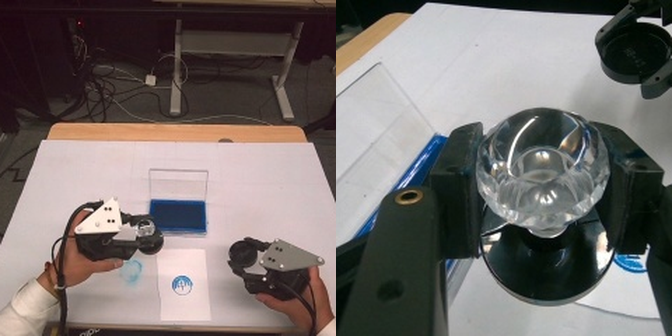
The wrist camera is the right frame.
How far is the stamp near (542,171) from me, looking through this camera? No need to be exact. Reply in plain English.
Its depth is about 76 mm.
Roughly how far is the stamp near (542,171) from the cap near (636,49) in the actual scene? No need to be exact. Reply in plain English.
It comes to 208 mm.
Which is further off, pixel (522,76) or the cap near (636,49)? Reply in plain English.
I think pixel (522,76).
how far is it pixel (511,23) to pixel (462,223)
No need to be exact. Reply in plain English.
Around 486 mm, point to point.
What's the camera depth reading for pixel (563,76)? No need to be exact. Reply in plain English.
About 381 mm.
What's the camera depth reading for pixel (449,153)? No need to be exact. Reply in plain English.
I'd say 84 mm.
